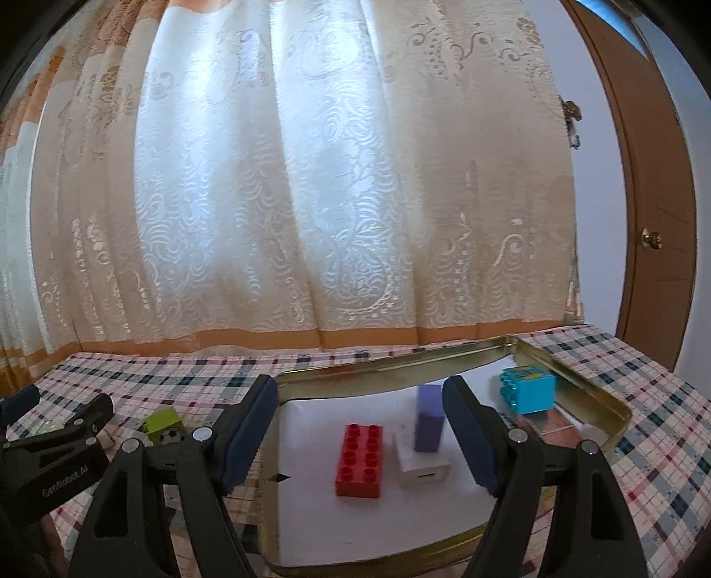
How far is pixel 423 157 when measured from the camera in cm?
33.5

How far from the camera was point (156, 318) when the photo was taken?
372 mm

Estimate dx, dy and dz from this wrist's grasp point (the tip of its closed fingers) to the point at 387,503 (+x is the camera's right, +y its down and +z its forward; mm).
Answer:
(19, 103, 26)

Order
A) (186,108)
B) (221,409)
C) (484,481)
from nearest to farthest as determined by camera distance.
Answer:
(484,481) < (221,409) < (186,108)

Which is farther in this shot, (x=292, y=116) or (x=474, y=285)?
(x=474, y=285)

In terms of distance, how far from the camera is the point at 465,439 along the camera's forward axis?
8.1cm

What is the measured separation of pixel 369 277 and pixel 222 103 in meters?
0.36

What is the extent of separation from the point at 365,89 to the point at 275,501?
0.46m

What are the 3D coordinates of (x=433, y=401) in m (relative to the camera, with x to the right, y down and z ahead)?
(0.053, 0.067, 0.182)

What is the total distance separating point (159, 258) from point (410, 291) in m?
0.39

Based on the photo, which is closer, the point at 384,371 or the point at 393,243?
the point at 384,371

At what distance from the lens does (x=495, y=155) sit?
0.32m

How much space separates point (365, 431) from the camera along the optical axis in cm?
20.7

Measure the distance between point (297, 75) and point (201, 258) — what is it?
32.0 centimetres

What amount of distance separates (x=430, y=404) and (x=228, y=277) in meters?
0.35

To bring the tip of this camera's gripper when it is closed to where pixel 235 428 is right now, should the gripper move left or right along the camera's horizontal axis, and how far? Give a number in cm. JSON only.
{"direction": "left", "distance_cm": 3.9}

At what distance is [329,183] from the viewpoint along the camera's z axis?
1.099 ft

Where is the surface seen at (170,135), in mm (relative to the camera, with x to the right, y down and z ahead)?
(-302, -274, 294)

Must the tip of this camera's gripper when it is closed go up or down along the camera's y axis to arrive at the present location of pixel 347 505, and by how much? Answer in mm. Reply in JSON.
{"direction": "down", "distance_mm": 104}

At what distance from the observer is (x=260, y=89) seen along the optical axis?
0.27 m

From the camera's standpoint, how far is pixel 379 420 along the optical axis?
0.812 ft

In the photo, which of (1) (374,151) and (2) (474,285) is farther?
(2) (474,285)

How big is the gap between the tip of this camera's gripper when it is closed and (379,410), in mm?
149

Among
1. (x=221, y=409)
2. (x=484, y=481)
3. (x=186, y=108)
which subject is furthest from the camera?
(x=186, y=108)

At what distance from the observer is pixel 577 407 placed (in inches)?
7.79

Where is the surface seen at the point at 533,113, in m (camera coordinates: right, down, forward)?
(0.278, -0.306, 0.284)

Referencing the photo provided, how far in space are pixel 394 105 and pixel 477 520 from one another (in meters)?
0.47
